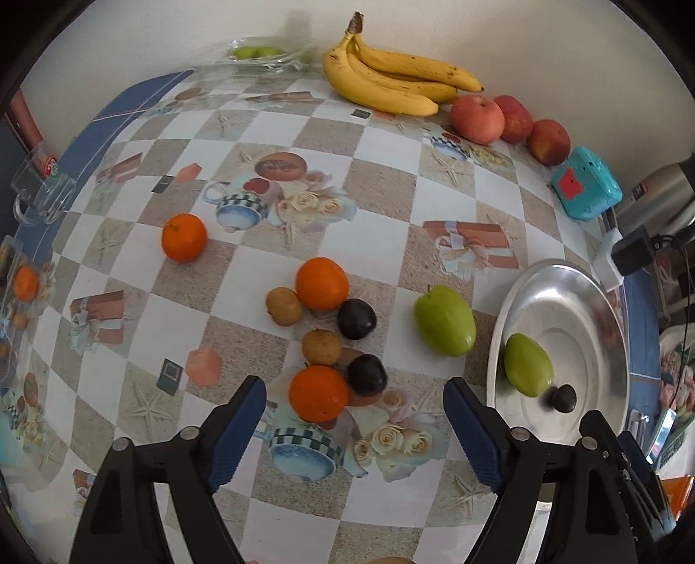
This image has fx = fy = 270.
If the large green fruit at (445,322) and the orange at (322,284) were swept rightward together in the camera's view, which of the large green fruit at (445,322) or the orange at (322,284) would be at the back, liable to be bumped from behind?

The orange.

To guard the large green fruit at (445,322) against a sideways collision with the orange at (322,284), on which side of the large green fruit at (445,322) should a bumper go, left or right?

Left.

